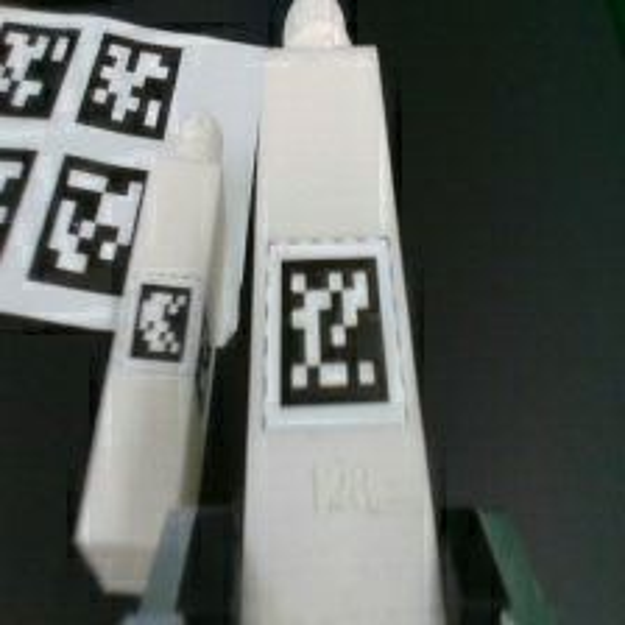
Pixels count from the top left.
From the viewpoint of this photo, pixel (216,221) is 7.6 inches away.
The distance from the camera to pixel (442,408) is 8.0 inches.
Pixel (428,400) is at a depth of 8.0 inches.
Of the pair pixel (551,37) and pixel (143,132), the one farther out is pixel (551,37).
From where the picture was taken, pixel (68,43) is about 10.6 inches away.
The estimated depth of pixel (481,65) from the camera is 11.6 inches.
The segment joining pixel (551,37) and pixel (428,400) has a length of 8.1 inches.
The straight-line distance between pixel (143,132) and pixel (216,221) is 3.3 inches.
